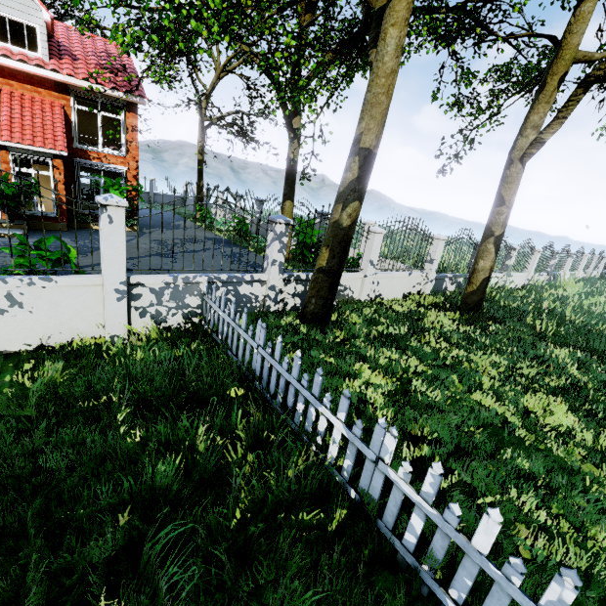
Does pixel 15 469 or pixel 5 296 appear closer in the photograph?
pixel 15 469

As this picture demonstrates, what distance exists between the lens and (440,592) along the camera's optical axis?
2535 mm

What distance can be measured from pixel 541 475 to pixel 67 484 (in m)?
5.06

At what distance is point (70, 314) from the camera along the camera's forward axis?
17.5ft

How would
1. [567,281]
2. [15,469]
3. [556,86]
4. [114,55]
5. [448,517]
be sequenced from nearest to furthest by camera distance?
[448,517] → [15,469] → [556,86] → [114,55] → [567,281]

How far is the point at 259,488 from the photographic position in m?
3.02

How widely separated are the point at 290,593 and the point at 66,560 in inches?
68.9

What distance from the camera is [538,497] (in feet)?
11.4

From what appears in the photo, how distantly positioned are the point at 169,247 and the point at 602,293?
23811 millimetres

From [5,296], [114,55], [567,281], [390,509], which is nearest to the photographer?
[390,509]

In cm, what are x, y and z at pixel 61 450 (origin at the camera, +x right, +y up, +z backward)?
(-262, -159, -337)

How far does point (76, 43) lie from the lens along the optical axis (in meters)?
15.4

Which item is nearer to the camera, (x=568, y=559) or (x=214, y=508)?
(x=214, y=508)

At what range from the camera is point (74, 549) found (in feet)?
8.22

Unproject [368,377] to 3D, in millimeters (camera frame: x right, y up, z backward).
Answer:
(1097, -1242, -5220)

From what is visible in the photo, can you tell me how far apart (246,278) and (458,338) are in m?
5.50

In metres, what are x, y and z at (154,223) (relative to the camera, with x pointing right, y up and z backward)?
(-9.66, 5.21, -20.33)

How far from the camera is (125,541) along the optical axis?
2709mm

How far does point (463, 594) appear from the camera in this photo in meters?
2.39

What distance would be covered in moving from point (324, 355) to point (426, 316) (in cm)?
475

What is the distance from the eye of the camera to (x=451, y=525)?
2.43 m

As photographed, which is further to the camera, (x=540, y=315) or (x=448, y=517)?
(x=540, y=315)

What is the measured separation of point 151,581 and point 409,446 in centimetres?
316
